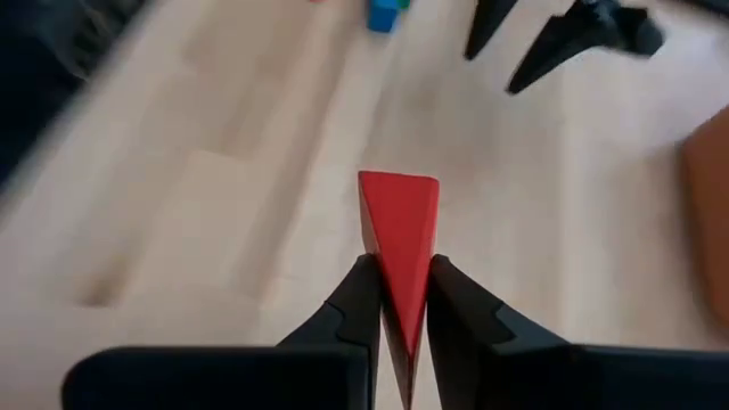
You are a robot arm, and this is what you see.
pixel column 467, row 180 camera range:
33.7 centimeters
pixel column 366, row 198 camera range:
10.3 centimeters
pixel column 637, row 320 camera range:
32.0 centimeters
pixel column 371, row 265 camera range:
9.6 centimeters
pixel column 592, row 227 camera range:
34.9 centimeters
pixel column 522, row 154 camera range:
36.4 centimeters
